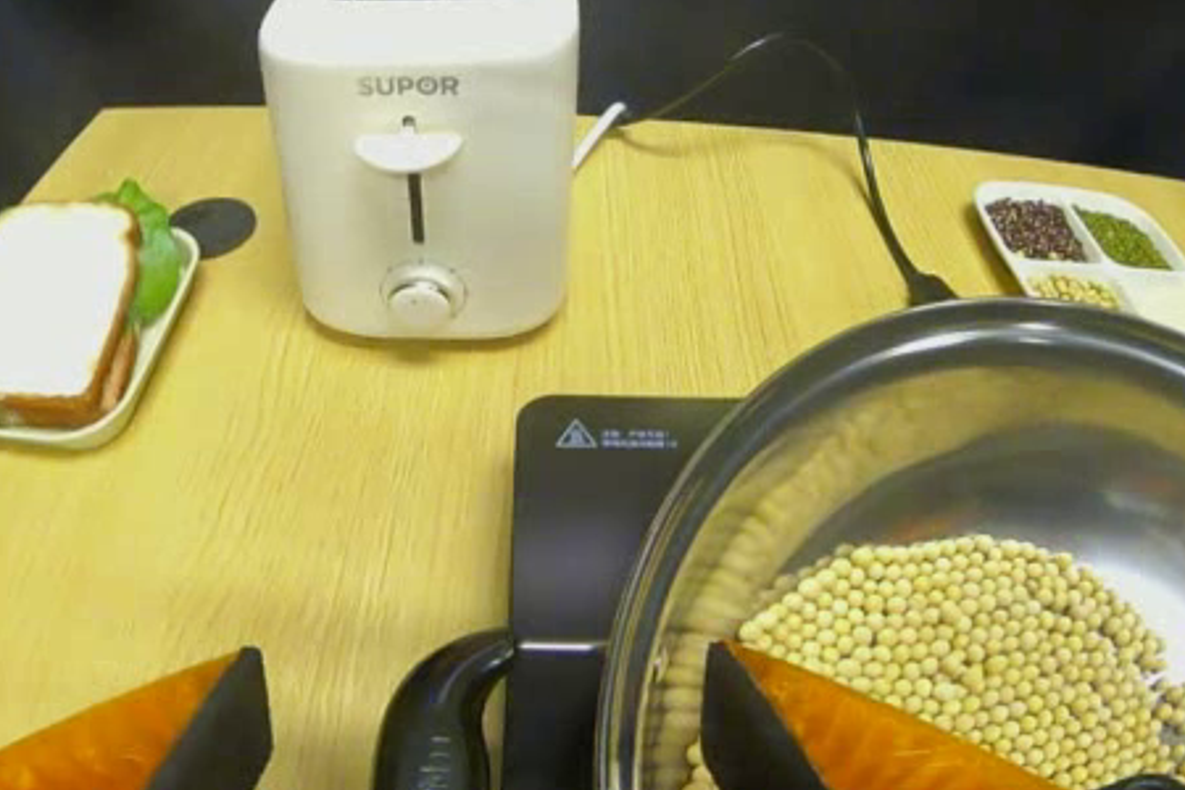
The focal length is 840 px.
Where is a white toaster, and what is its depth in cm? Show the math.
Location: (425, 17)
Endpoints: (272, 123), (572, 123)
Size in the image = 572 - 272 = 300 px
True size: about 10.5 cm
Distance from the camera = focal length * true size / size in the image = 840 * 10.5 / 300 = 29.4 cm
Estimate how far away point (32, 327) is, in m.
0.303
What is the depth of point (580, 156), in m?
0.471
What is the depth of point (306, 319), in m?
0.366
